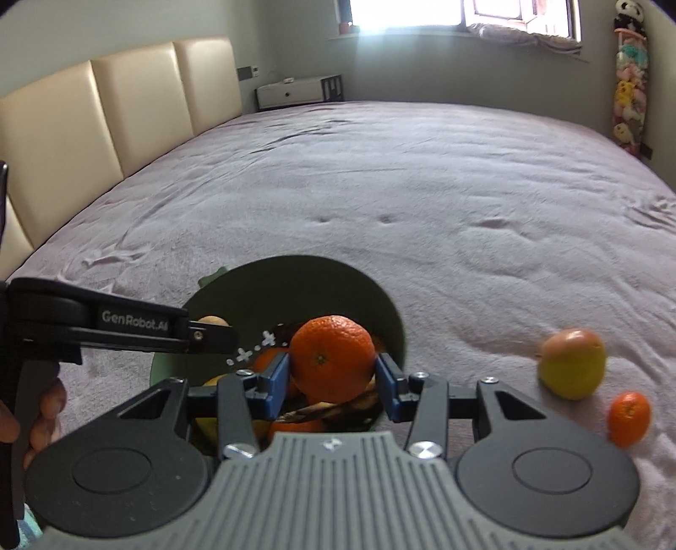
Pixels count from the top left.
**Question:** Locate the green bowl and estimate the distance from the camera (centimeters).
**Answer:** x=382, y=307, 24.1 cm

**Question:** Give the pixel coordinates of a yellow-red apple.
**Answer:** x=571, y=364

